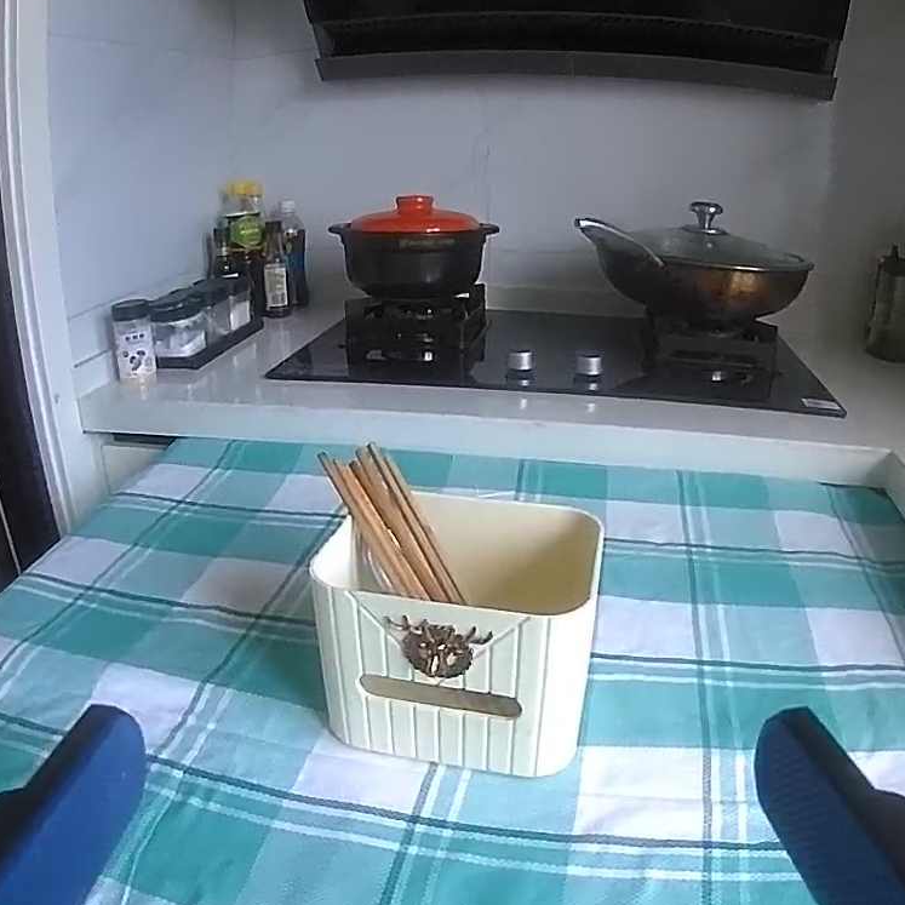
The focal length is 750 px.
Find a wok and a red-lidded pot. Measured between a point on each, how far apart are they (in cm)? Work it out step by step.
Wok: at (698, 271), depth: about 87.4 cm
Red-lidded pot: at (414, 250), depth: about 99.7 cm
Difference in the image plane: about 36.6 cm
Depth difference = 99.7 - 87.4 = 12.3 cm
Distance = sqrt(difference in the image plane^2 + depth difference^2) = sqrt(36.6^2 + 12.3^2) = 38.6 cm
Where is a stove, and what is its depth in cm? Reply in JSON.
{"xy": [462, 343], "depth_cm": 104.4}
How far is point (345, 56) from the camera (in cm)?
111.1
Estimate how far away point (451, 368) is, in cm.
98.7
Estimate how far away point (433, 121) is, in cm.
122.4
